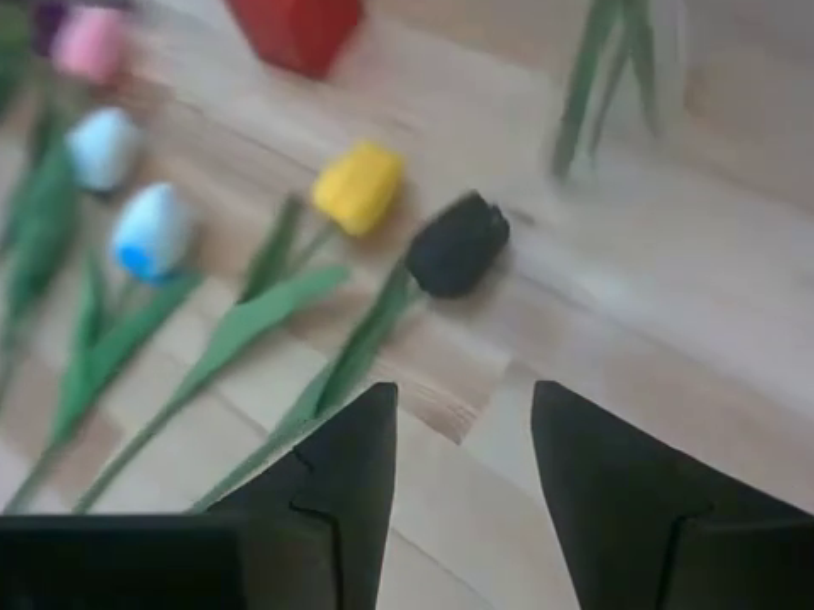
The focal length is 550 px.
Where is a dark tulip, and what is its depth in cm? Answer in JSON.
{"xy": [457, 245], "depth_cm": 22.4}
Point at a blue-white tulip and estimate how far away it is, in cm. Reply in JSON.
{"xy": [107, 136], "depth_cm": 30.2}
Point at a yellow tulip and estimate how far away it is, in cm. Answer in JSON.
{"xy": [356, 186], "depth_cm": 24.9}
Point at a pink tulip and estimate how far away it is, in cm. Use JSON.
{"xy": [89, 51], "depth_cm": 32.7}
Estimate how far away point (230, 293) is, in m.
0.281
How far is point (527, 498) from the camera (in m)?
0.218
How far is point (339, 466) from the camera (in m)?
0.070
